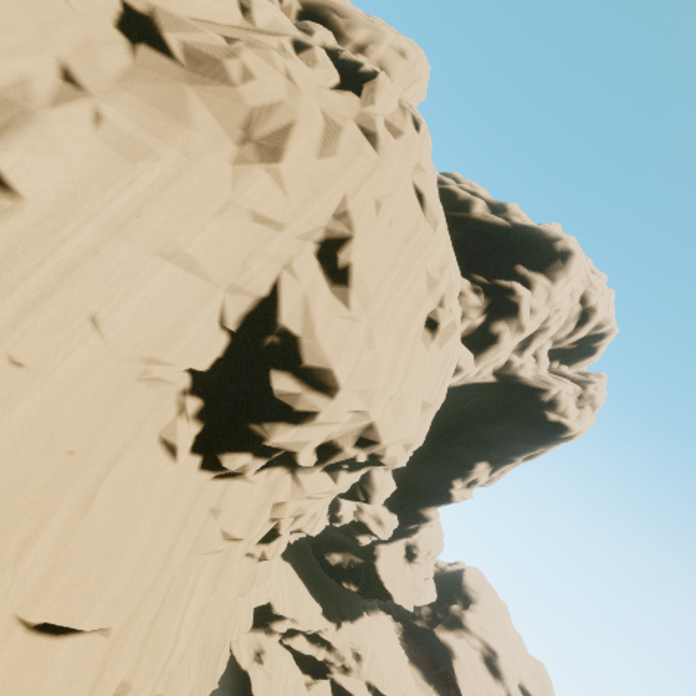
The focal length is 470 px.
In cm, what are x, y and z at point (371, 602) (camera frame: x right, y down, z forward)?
(347, 3712, 6675)

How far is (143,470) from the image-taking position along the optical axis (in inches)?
388

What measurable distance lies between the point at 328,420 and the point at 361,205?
5.62 m

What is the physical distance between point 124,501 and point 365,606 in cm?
6925

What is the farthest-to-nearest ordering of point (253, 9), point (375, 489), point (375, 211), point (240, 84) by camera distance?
1. point (375, 489)
2. point (253, 9)
3. point (375, 211)
4. point (240, 84)

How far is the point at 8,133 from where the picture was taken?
19.7 ft

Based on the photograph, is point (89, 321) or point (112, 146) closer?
point (112, 146)

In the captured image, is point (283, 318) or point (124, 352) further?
point (283, 318)

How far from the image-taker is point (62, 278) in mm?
7021

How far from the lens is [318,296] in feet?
39.4

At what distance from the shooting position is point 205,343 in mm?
10337

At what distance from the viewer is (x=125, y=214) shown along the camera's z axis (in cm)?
724

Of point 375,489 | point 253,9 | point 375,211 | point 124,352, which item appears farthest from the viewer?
point 375,489

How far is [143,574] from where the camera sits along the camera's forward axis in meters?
9.20

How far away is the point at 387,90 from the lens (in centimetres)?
1596

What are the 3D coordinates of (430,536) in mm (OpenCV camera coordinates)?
(10059, 23039, 56499)

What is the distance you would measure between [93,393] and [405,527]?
4573 cm

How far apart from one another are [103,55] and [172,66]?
1415mm

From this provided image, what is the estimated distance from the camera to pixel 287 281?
448 inches

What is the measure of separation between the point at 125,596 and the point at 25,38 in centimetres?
976

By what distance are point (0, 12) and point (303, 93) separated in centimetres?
625

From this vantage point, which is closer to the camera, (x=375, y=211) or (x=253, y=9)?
(x=375, y=211)

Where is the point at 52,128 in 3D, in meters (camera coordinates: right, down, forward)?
(-4.00, -2.95, 6.43)
